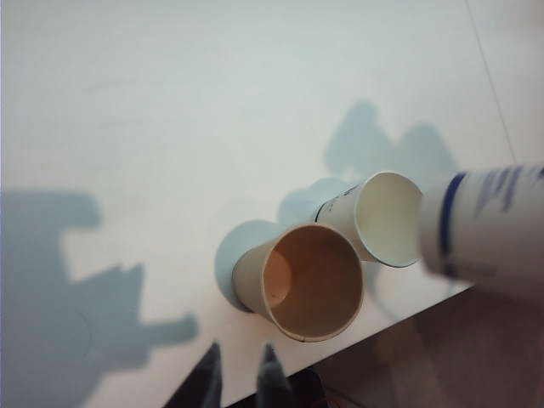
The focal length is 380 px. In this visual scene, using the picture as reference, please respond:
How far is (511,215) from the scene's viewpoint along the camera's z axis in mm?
163

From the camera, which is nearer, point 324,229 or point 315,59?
point 324,229

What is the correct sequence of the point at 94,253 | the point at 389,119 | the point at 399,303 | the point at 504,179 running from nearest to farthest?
the point at 504,179, the point at 94,253, the point at 399,303, the point at 389,119

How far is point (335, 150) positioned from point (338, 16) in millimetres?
148

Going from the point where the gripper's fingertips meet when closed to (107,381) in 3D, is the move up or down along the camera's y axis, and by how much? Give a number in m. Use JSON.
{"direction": "down", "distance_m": 0.086}

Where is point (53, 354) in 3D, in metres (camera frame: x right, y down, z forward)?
(-0.152, 0.101, 0.261)

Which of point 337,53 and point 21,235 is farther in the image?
point 337,53

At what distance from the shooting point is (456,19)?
488mm

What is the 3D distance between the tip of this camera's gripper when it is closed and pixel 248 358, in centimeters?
23.8

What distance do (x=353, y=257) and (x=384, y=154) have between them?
0.593 feet

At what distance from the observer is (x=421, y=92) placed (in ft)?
1.455

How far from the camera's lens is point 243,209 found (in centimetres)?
33.3

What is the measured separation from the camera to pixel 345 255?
0.269 metres

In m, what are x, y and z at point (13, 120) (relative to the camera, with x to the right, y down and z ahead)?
(-0.187, -0.059, 0.271)

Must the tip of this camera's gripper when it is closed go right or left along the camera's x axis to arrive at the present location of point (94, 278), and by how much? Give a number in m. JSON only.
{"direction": "left", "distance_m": 0.123}

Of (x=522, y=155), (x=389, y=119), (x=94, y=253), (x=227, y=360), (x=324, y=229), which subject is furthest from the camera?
(x=522, y=155)

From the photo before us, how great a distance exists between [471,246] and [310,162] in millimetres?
208

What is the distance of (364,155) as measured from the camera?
0.396m

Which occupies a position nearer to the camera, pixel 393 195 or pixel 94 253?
pixel 94 253

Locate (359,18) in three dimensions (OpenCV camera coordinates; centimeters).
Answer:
(8.6, -20.2, 42.0)

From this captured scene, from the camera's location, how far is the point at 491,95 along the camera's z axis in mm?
495

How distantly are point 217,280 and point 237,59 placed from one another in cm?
19.8

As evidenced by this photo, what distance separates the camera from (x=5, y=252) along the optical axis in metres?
0.258

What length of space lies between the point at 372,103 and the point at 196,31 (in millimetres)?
191

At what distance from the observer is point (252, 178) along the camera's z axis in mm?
341

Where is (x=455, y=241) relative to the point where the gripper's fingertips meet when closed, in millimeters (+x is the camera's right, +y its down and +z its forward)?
(93, -20, 89)

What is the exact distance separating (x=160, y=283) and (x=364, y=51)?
1.031 ft
